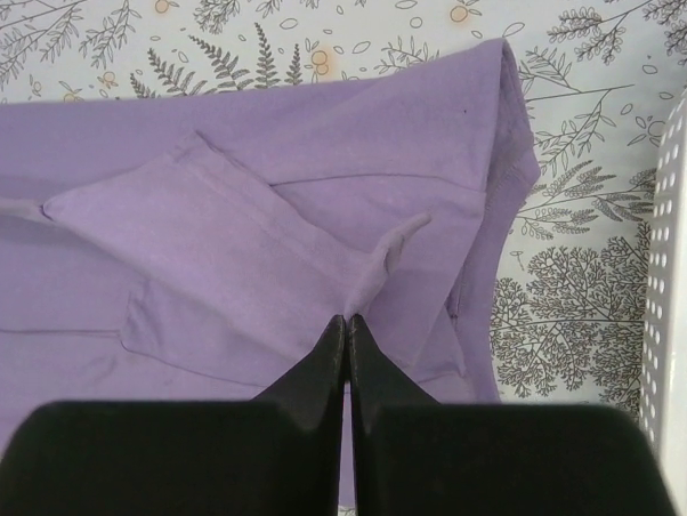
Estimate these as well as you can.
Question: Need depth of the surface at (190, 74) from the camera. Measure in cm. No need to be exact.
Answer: It's roughly 27cm from the lens.

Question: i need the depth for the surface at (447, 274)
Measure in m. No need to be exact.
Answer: Depth: 0.24m.

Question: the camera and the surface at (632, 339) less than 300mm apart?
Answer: yes

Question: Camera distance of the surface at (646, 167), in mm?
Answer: Approximately 222mm.

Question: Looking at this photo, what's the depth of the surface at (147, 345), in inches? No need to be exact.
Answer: Maybe 12in.

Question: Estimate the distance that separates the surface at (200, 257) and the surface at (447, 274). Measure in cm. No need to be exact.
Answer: Straight line: 14cm.

